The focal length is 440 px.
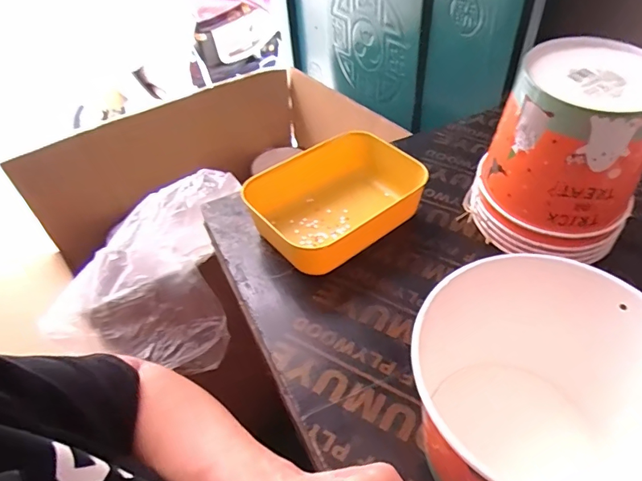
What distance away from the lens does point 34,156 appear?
0.973 m

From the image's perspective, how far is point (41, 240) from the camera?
1.089m

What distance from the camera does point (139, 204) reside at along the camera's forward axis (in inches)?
25.79

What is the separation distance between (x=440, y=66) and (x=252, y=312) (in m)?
0.618

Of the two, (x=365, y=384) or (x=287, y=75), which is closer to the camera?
(x=365, y=384)

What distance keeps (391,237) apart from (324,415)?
21.7 centimetres

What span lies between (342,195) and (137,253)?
0.291 m

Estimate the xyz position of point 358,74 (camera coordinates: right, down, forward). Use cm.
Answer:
(9.0, -39.1, 102.8)

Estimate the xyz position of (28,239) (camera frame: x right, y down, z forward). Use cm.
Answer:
(-68.3, -0.3, 109.3)

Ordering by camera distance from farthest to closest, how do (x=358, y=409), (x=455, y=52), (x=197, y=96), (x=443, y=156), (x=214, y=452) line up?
(x=197, y=96), (x=455, y=52), (x=443, y=156), (x=358, y=409), (x=214, y=452)

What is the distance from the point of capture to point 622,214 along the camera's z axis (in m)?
0.418

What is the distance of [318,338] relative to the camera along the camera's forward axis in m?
0.422

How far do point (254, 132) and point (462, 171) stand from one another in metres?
0.809

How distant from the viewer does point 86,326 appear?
61.4 centimetres

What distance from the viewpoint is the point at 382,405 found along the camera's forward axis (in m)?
0.369

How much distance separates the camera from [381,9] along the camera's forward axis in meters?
0.866

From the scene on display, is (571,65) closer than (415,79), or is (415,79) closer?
(571,65)

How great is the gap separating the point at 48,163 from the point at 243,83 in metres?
0.473

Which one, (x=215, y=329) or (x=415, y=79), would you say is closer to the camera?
(x=215, y=329)

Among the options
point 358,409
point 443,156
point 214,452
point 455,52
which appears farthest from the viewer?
point 455,52

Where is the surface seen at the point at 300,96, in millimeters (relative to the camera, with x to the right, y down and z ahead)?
(-54, -394, 1210)

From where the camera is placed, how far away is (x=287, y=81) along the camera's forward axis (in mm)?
1167

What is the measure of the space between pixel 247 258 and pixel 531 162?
0.313 m
